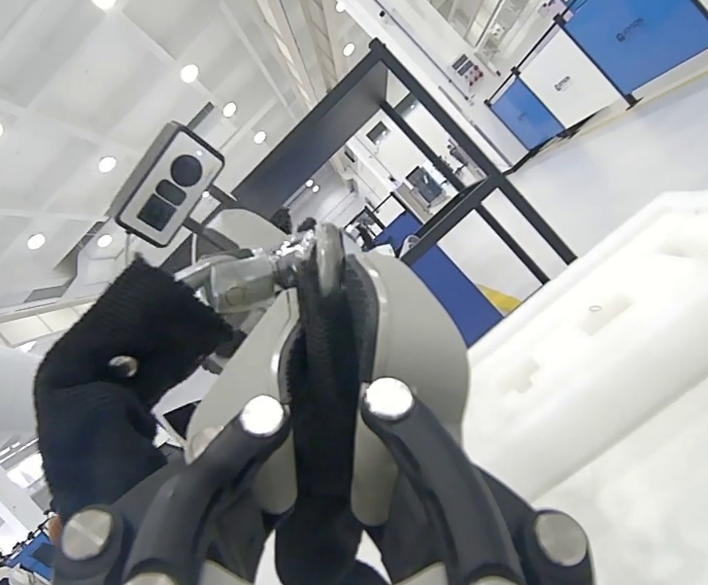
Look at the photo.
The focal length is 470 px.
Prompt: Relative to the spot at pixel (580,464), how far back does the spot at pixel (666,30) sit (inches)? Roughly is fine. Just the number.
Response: 121

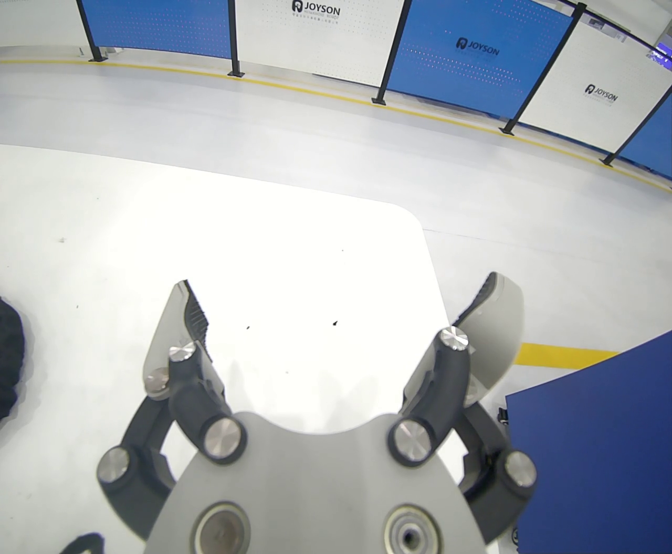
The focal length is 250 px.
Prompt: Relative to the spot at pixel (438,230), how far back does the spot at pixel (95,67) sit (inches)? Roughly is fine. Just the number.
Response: 31

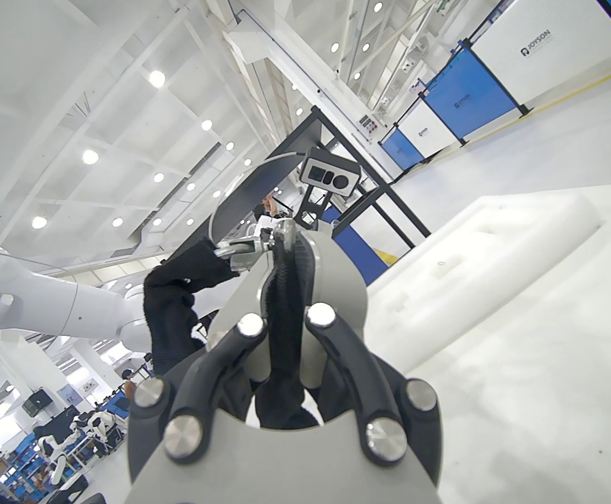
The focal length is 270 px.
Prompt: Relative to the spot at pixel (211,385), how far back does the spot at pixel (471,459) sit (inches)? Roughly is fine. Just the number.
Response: 5

